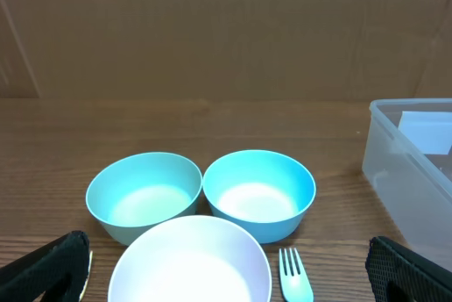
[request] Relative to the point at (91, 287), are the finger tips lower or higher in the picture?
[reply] higher
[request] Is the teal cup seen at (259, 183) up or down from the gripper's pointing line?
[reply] down
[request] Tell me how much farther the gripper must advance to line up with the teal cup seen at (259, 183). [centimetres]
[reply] approx. 23.2 centimeters
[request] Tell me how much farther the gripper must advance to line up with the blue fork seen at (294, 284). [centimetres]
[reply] approx. 9.8 centimeters
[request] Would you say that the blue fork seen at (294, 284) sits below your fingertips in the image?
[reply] yes
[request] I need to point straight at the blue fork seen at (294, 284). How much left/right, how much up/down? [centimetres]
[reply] 5.7 centimeters to the right; 14.7 centimeters down
